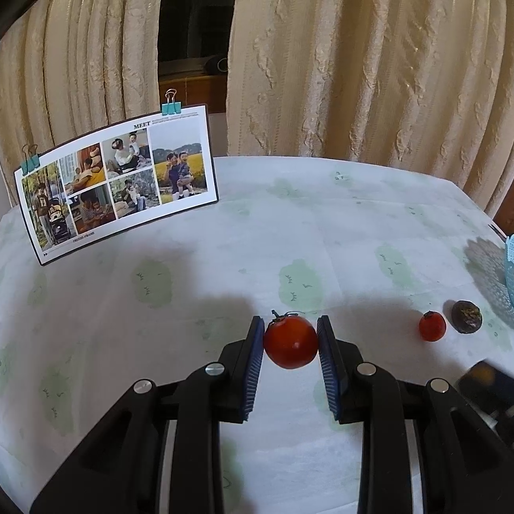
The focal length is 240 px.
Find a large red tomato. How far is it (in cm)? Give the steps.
Location: (291, 343)
Opposite edges: (281, 367), (300, 316)
Apparent span = √((300 − 281)² + (367 − 316)²) = 54 px
Actual span ≈ 2.8 cm
Distance = focal length × actual span ÷ apparent span = 240 × 2.8 ÷ 54 = 12.4 cm
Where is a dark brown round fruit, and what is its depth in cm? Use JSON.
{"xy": [465, 313], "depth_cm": 21.0}
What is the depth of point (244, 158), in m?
0.389
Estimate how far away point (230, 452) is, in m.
0.128
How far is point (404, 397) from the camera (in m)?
0.068
